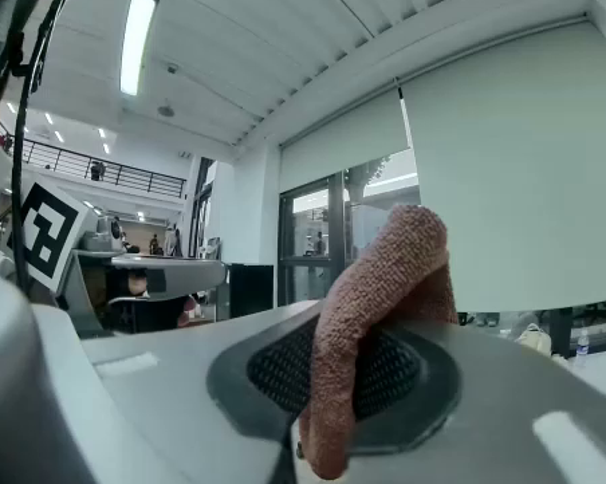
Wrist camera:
[INFO] camera range to point (353, 66) (cm): 133.0
[INFO] point (491, 70) range from camera (cm): 68.1
[INFO] Euclidean point (502, 97)–point (250, 144) (cm): 299.7
[INFO] point (250, 144) z distance from camera (cm): 278.4
